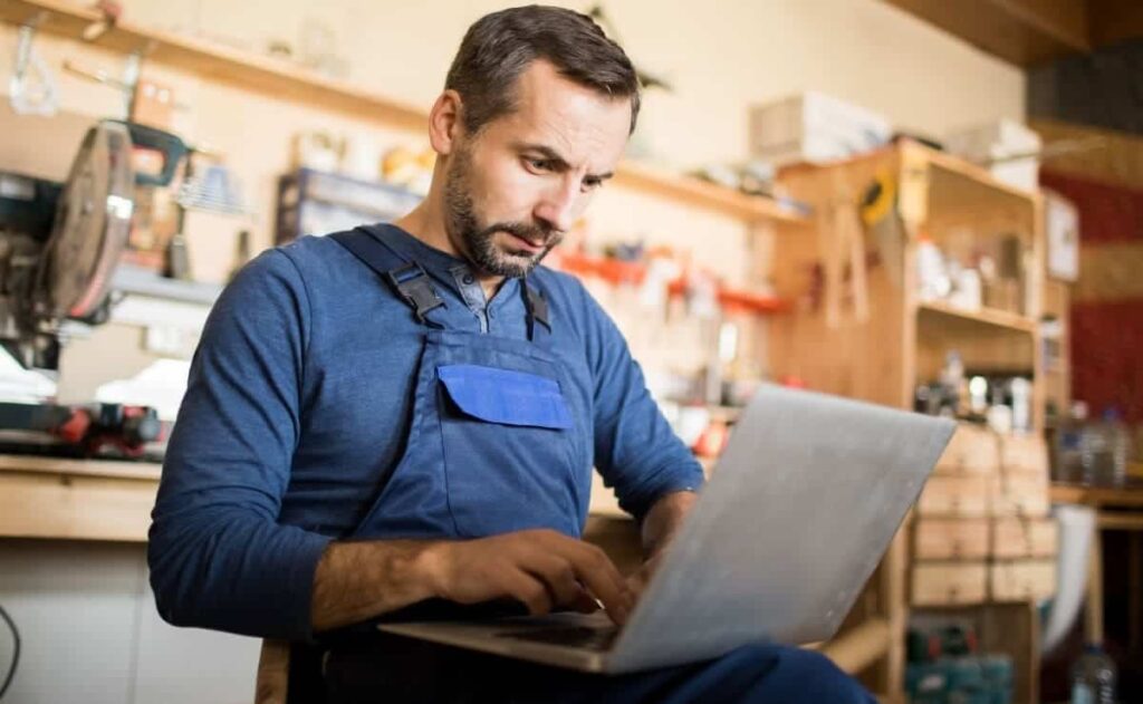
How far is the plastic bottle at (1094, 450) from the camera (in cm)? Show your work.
Endpoints: (1092, 417), (1096, 485)
Real size ≈ 28.4 cm
Size in pixels = sqrt((1096 - 1092)^2 + (485 - 417)^2) = 68 px
Focal length ≈ 1050 px
Depth = focal length * real size / size in pixels = 1050 * 28.4 / 68 = 438.5 cm
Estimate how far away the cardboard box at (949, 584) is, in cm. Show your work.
Endpoints: (910, 584), (987, 584)
Real size ≈ 23.1 cm
Size in pixels = 987 - 910 = 77 px
Depth = focal length * real size / size in pixels = 1050 * 23.1 / 77 = 315.0 cm
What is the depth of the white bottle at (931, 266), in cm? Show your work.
Endpoints: (930, 240), (934, 300)
Real size ≈ 21.0 cm
Size in pixels = sqrt((934 - 930)^2 + (300 - 240)^2) = 60 px
Depth = focal length * real size / size in pixels = 1050 * 21.0 / 60 = 367.5 cm
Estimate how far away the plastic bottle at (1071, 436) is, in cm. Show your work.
Endpoints: (1074, 399), (1066, 482)
Real size ≈ 34.5 cm
Size in pixels = sqrt((1074 - 1066)^2 + (482 - 399)^2) = 83 px
Depth = focal length * real size / size in pixels = 1050 * 34.5 / 83 = 436.4 cm
